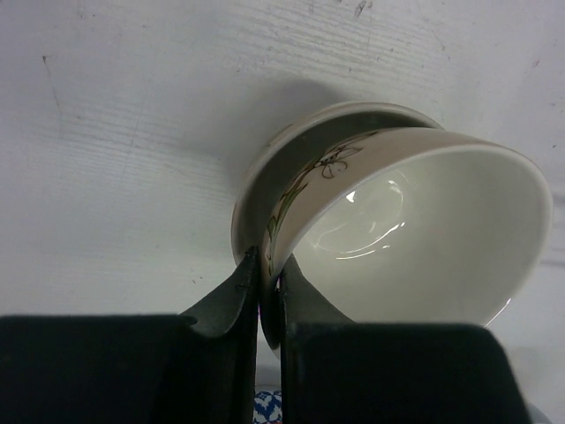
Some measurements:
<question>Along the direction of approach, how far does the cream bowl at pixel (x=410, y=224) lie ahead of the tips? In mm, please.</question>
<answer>That'd be 38mm.</answer>
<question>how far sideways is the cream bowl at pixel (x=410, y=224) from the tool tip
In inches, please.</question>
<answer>Probably 2.9in to the right.</answer>
